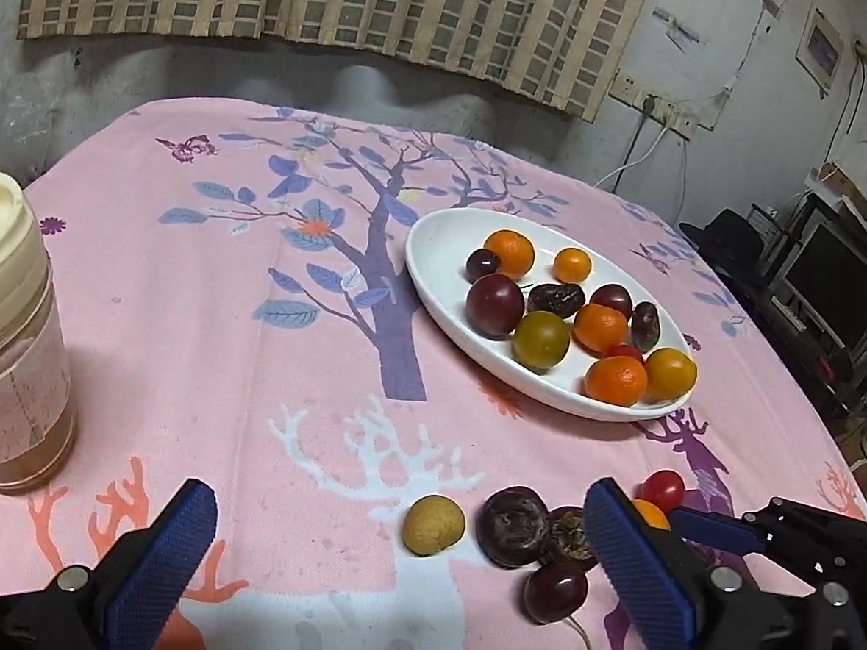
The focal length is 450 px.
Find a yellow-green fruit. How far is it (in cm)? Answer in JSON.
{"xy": [435, 523], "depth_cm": 18.0}
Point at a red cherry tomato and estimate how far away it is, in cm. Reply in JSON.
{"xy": [664, 487], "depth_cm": 22.5}
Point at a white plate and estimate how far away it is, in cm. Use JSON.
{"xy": [440, 245], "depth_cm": 36.7}
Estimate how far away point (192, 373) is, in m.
0.219
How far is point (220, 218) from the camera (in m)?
0.327
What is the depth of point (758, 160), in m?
1.068
